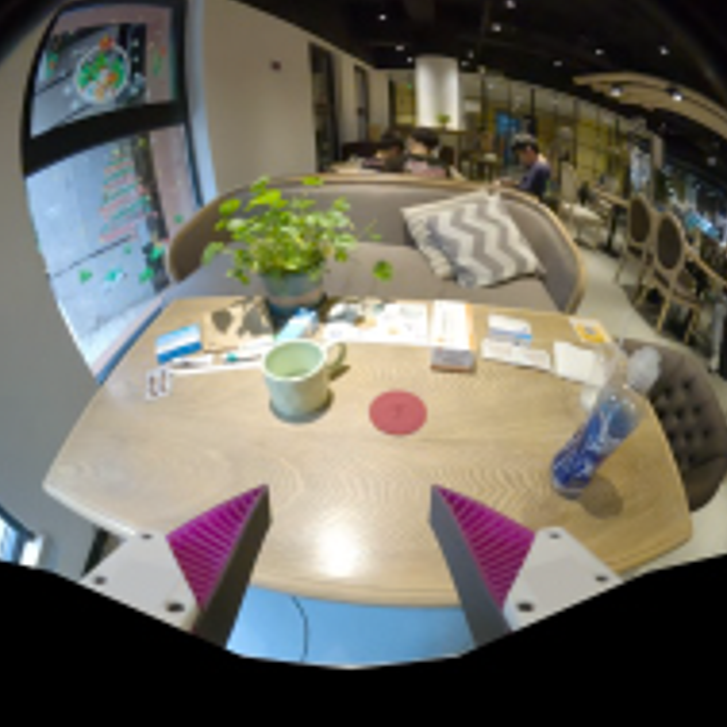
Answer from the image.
Q1. What's the depth of pixel 375,194 in this frame?
A. 144.0 centimetres
B. 66.6 centimetres
A1. A

Q2. Between the patterned cushion located at 471,240 and the light wooden table located at 305,475, what's the distance?
A. 388.1 centimetres
B. 114.5 centimetres
C. 210.8 centimetres
D. 62.2 centimetres
A2. B

Q3. Find the depth of the light wooden table located at 305,475.
A. 38.1 centimetres
B. 23.0 centimetres
C. 63.1 centimetres
A3. A

Q4. What distance separates the red round coaster located at 398,413 from the camera?
A. 45.2 centimetres
B. 86.0 centimetres
A4. A

Q5. Work out how far the patterned cushion located at 471,240 is from the camera's viewpoint.
A. 263.3 centimetres
B. 55.8 centimetres
C. 25.7 centimetres
D. 121.2 centimetres
A5. D

